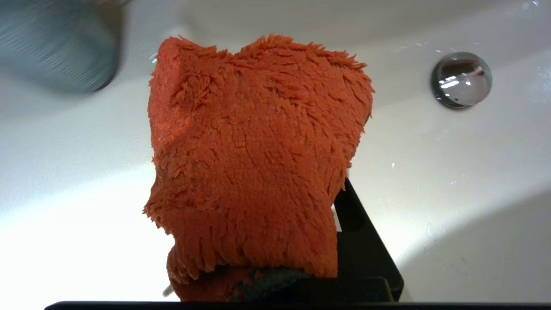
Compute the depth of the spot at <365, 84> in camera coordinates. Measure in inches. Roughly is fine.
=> 3 in
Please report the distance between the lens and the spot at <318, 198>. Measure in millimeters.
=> 66 mm
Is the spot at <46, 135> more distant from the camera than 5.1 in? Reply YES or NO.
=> YES
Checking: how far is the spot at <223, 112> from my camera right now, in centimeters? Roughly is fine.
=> 7 cm
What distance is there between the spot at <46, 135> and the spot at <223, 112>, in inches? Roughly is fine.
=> 11 in
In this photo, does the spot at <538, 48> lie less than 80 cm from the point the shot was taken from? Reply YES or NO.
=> YES
